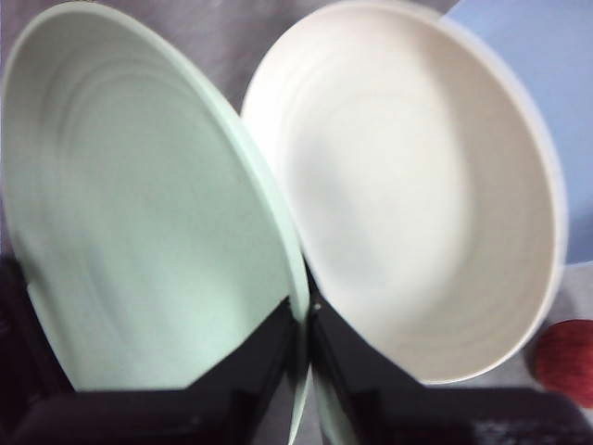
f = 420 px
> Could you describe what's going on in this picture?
A pale green dish is tilted up close to the camera, with dark gripper fingers at its rim. Beside it is an off-white, bowl-like dish, with a flat blue area behind it and part of a red object at the right edge. The surface underneath looks greyish.
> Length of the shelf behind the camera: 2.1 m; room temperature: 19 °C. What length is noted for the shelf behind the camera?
The shelf behind the camera is noted as 2.1 m long.
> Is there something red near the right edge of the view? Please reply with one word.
Yes
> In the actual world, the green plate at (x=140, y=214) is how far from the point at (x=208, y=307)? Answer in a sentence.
The direct distance between the green plate at (x=140, y=214) and the point at (x=208, y=307) works out to 0.05 meters.
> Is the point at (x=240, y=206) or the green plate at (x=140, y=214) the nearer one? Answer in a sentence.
Looking at the point at (x=240, y=206) and the green plate at (x=140, y=214), what sits nearer the lens is the point at (x=240, y=206).
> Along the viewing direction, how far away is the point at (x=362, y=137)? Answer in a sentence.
By my estimate, the point at (x=362, y=137) is 0.24 meters from the camera.
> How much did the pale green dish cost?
Can't tell from the photo.
